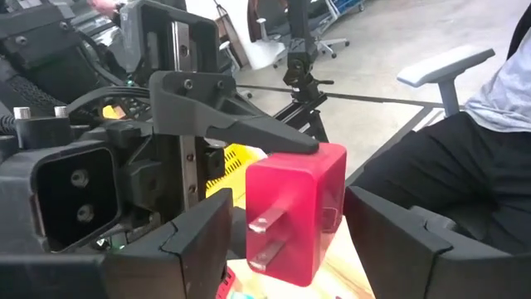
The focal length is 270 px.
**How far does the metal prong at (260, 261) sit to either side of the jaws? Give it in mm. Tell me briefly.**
12 mm to the left, roughly.

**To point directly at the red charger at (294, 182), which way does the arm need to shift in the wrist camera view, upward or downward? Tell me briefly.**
Move the hand up.

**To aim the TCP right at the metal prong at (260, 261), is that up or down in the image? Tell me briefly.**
Direction: down.

